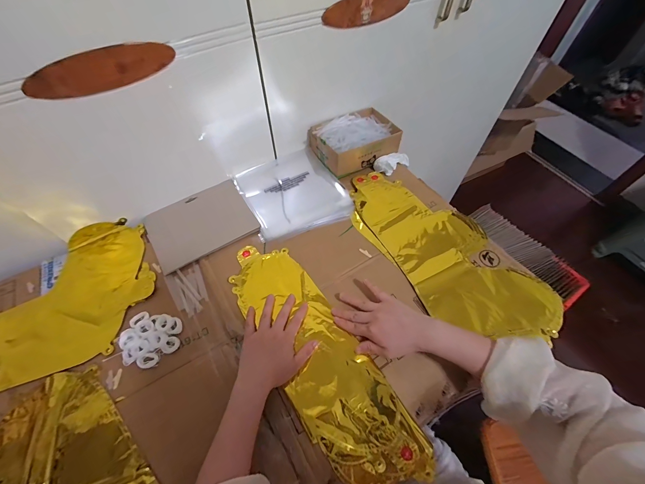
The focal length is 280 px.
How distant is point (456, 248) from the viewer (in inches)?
21.69

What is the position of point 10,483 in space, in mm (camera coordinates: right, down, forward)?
(-395, 306, 350)

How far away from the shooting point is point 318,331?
0.460m

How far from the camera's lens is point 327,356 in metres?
0.439

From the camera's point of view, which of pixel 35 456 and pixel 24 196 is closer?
pixel 35 456

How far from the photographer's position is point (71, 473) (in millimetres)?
354

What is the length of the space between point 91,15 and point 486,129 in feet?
4.366

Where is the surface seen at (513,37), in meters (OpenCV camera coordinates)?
(0.632, -0.676, 0.916)

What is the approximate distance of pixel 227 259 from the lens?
0.535 metres

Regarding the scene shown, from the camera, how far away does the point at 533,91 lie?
1.360 meters

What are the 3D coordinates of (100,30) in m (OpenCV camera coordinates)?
(-0.421, -0.400, 0.523)

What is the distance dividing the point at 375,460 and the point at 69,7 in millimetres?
884

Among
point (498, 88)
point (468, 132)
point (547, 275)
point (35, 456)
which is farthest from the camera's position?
point (468, 132)

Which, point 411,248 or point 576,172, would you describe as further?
point 576,172

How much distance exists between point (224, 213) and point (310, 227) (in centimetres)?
22.2

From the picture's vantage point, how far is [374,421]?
39.1 centimetres

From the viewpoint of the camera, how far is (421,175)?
150.8cm

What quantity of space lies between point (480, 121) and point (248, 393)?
1.339 meters

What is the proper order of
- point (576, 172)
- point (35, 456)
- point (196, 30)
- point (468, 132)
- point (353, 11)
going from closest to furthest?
point (35, 456), point (353, 11), point (196, 30), point (468, 132), point (576, 172)

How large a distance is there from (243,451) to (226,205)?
1.579ft

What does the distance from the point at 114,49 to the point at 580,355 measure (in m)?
2.326

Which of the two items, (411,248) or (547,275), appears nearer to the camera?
(411,248)

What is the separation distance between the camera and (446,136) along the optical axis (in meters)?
1.313
